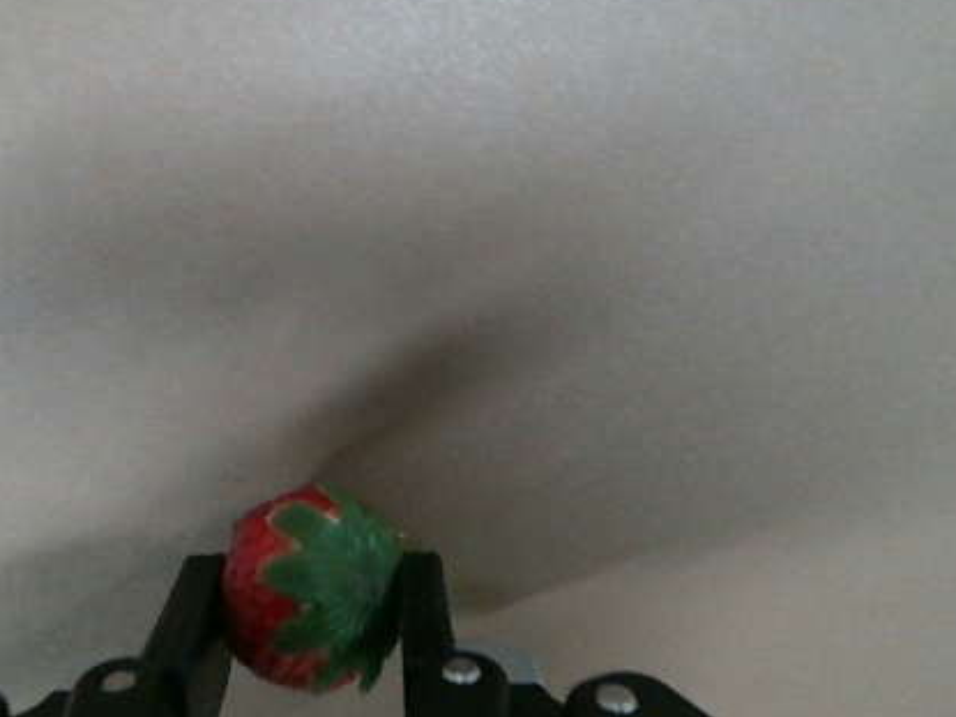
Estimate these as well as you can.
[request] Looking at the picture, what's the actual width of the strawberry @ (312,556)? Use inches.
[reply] 1.1 inches.
